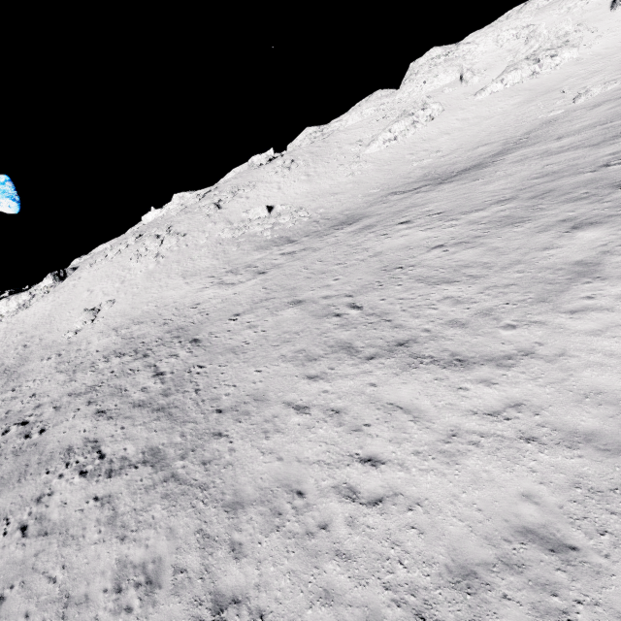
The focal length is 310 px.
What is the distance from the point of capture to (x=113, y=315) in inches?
1202

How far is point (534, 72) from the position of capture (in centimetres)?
3856

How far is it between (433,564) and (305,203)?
1415 inches

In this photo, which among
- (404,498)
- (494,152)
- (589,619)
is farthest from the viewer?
(494,152)

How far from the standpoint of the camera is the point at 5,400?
22891 mm

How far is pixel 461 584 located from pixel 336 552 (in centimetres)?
259

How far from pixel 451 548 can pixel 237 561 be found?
197 inches

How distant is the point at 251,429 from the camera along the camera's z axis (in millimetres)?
11078

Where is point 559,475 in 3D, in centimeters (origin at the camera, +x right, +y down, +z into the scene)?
(548, 364, 684)

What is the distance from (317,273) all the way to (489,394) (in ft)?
43.5

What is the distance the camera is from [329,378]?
11.9 m

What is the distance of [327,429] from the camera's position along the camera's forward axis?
10016 mm

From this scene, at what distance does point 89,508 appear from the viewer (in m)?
10.4

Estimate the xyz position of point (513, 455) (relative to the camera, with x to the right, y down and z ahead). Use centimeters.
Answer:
(491, 350, 749)

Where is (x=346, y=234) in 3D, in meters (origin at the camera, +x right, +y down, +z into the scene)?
(2.96, -6.19, 25.25)

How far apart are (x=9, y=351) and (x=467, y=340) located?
42.7m

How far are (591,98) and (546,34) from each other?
67.4ft

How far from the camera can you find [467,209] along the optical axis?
64.1ft

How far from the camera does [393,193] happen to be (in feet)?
101

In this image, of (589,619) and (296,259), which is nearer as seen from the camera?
(589,619)

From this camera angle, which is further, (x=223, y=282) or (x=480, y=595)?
(x=223, y=282)

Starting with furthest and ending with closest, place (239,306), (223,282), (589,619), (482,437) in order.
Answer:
1. (223,282)
2. (239,306)
3. (482,437)
4. (589,619)

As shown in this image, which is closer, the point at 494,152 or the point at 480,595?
the point at 480,595
